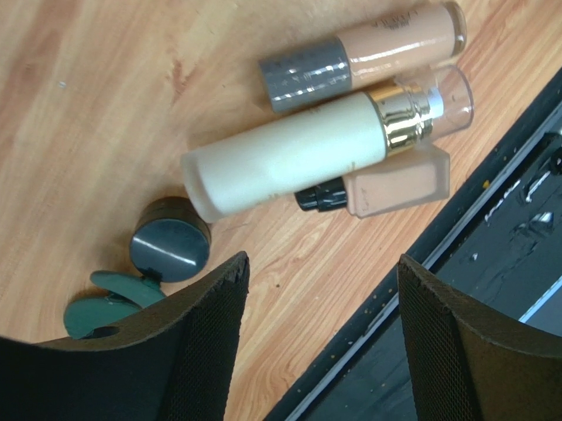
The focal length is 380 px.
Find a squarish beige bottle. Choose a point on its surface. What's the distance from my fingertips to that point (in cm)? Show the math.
Where the fingertips would meet: at (322, 262), depth ~ 14.9 cm
Squarish beige bottle: at (402, 179), depth ~ 23.9 cm
Forward = object depth - fingertip depth = 23.9 - 14.9 = 9.0 cm
Right of the fingertips ~ 5.0 cm
Down from the fingertips ~ -4.1 cm
Straight-line distance = sqrt(forward**2 + right**2 + down**2) = sqrt(9.0**2 + 5.0**2 + (-4.1)**2) = 11.1 cm
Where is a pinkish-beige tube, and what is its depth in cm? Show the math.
Position in the image: (366, 54)
Edges: (266, 88), (464, 22)
Span in pixels = sqrt((464 - 266)**2 + (88 - 22)**2) = 209 px
True span ~ 11.5 cm
Depth = focal length * true span / span in pixels = 380 * 11.5 / 209 = 20.9 cm
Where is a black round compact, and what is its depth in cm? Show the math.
Position in the image: (170, 250)
Edges: (136, 226), (209, 253)
Span in pixels = sqrt((209 - 136)**2 + (253 - 226)**2) = 78 px
True span ~ 4.3 cm
Depth = focal length * true span / span in pixels = 380 * 4.3 / 78 = 20.9 cm
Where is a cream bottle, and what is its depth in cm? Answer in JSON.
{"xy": [288, 162], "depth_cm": 20.8}
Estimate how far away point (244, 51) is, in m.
0.215
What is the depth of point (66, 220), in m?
0.233
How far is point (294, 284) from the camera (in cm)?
29.3
